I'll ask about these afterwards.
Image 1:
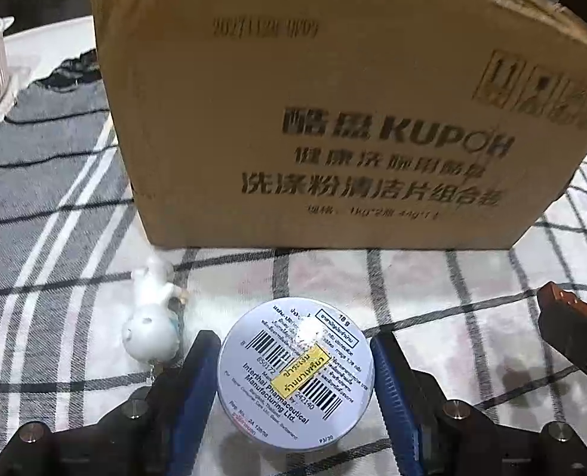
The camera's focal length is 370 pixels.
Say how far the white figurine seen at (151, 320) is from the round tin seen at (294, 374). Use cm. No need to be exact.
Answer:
7 centimetres
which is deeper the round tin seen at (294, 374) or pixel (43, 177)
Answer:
pixel (43, 177)
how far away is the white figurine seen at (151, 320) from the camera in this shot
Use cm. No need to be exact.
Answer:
14 centimetres
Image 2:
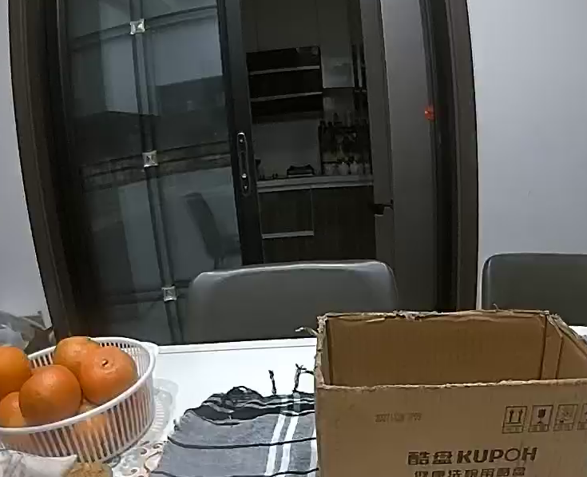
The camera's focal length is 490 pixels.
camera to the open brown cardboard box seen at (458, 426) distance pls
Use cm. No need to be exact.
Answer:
31 centimetres
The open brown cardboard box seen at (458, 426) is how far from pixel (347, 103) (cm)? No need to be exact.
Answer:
360 centimetres
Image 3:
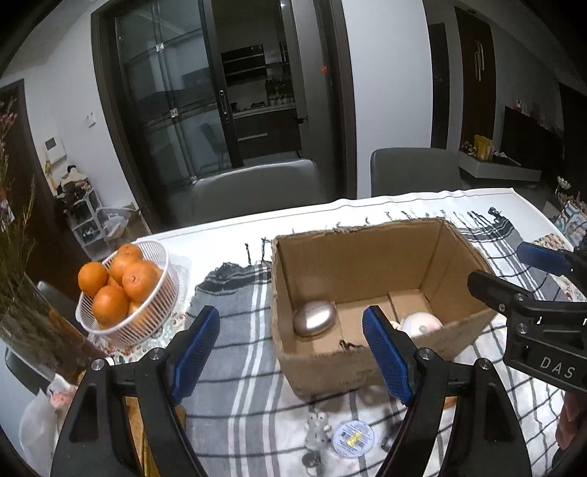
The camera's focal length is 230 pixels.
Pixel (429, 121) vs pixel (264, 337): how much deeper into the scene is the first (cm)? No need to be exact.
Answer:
81 centimetres
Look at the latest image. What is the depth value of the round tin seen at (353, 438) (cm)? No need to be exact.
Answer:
18 centimetres
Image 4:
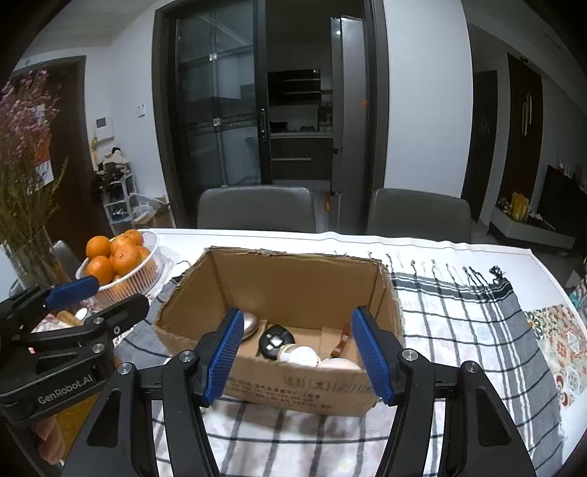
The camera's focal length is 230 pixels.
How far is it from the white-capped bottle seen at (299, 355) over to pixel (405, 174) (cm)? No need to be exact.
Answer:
132 centimetres
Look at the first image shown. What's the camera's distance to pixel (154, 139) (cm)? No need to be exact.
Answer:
13 centimetres
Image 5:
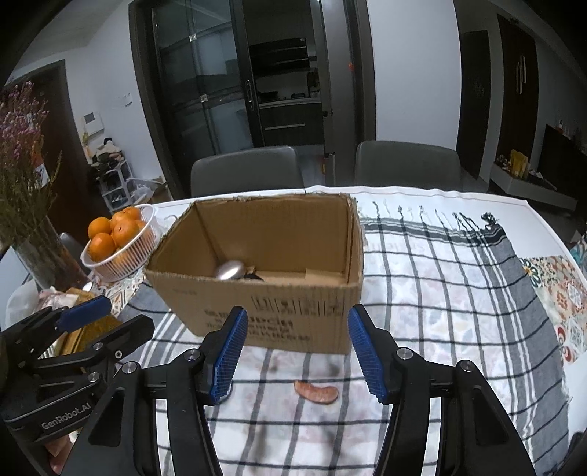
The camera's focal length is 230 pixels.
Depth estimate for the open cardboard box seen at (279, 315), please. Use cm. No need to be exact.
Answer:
21 centimetres
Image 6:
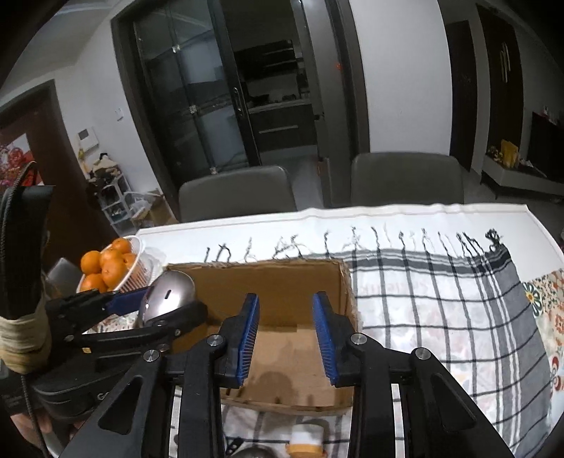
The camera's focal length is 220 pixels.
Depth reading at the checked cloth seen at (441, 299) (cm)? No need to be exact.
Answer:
29 centimetres
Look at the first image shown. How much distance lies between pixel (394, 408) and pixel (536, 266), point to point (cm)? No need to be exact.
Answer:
19 centimetres
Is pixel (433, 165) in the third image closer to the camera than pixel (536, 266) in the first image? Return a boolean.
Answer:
false
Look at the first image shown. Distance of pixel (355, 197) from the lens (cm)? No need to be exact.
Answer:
17 centimetres
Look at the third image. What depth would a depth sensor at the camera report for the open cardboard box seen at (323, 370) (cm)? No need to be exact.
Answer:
17 centimetres
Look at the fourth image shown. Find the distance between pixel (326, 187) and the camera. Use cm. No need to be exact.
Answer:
312 centimetres
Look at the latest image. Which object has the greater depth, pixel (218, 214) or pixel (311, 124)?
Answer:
pixel (311, 124)
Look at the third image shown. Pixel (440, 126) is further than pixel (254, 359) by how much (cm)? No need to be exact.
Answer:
183 centimetres
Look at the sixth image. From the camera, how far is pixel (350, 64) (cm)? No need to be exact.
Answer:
83 centimetres
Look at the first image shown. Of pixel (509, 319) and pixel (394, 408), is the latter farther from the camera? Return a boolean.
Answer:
false
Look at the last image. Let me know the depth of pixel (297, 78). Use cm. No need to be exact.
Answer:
260 centimetres
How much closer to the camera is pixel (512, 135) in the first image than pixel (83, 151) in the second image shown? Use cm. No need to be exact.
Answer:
156 centimetres
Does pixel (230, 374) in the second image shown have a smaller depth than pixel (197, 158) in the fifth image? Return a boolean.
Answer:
true
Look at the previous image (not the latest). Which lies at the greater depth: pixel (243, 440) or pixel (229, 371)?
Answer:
pixel (243, 440)
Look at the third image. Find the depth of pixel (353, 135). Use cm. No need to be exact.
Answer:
121 centimetres
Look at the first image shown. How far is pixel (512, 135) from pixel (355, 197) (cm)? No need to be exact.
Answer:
8 centimetres
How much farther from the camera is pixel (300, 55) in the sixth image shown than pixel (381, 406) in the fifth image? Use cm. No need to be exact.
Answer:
204 centimetres
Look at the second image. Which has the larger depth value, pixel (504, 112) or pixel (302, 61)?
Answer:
pixel (302, 61)
